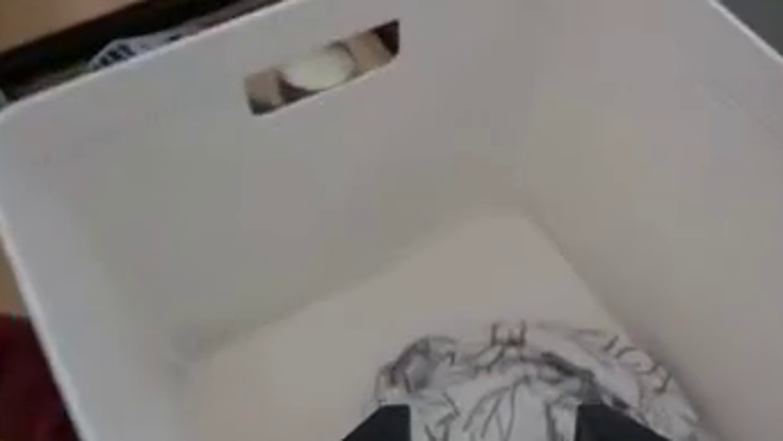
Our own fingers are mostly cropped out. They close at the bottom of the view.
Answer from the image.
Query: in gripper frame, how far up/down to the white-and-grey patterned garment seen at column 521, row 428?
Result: Down 13 centimetres.
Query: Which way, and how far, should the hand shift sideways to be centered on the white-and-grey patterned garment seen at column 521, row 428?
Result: Right 4 centimetres.
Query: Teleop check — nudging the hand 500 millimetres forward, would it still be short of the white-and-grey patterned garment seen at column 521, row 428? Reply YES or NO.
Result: NO.
